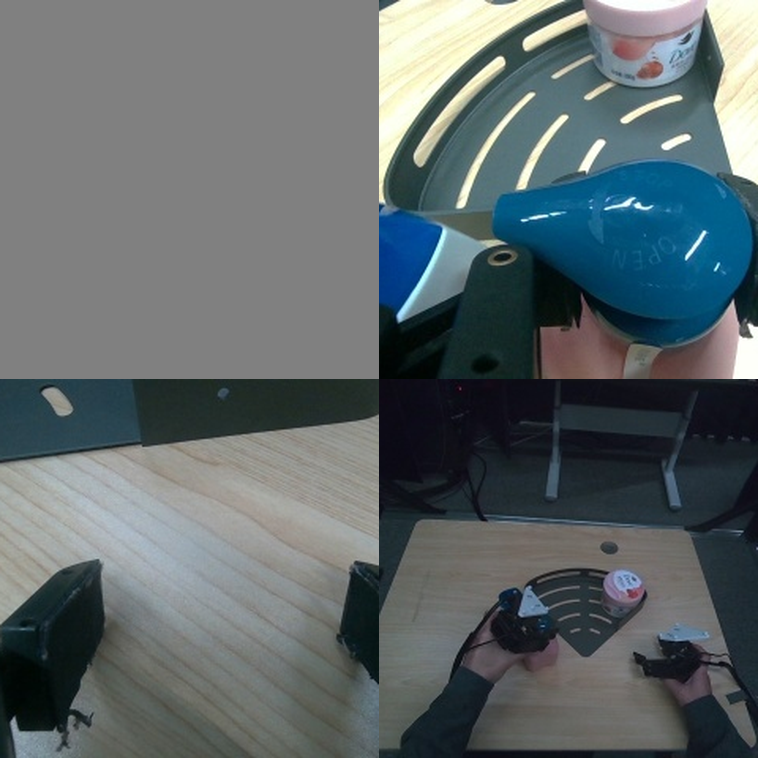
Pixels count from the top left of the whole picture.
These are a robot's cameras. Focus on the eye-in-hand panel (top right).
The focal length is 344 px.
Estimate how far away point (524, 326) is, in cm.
5.4
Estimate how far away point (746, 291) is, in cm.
8.3
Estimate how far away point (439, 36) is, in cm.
33.9
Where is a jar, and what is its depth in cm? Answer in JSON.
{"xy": [648, 40], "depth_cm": 24.4}
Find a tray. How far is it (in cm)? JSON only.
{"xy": [521, 125], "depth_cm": 27.4}
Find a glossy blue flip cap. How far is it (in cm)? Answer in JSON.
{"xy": [640, 237], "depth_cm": 7.3}
